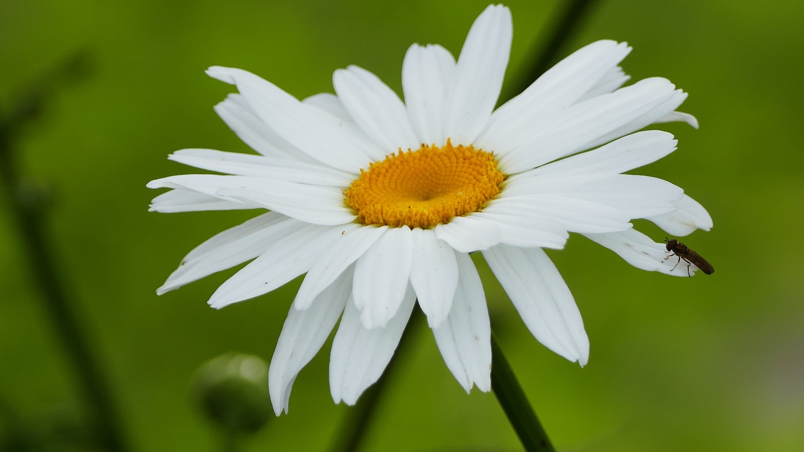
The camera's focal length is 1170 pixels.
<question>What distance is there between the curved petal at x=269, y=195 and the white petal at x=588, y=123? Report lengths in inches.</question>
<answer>~1.6in</answer>
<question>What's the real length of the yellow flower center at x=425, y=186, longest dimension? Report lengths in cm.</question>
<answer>~2.1cm</answer>
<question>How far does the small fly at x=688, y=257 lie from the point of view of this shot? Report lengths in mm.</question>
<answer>~138mm</answer>
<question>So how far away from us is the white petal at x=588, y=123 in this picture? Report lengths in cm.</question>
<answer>~14.3cm</answer>
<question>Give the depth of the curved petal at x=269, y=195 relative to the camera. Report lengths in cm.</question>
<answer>~13.7cm</answer>
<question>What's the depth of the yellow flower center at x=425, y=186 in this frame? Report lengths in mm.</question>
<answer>~154mm</answer>
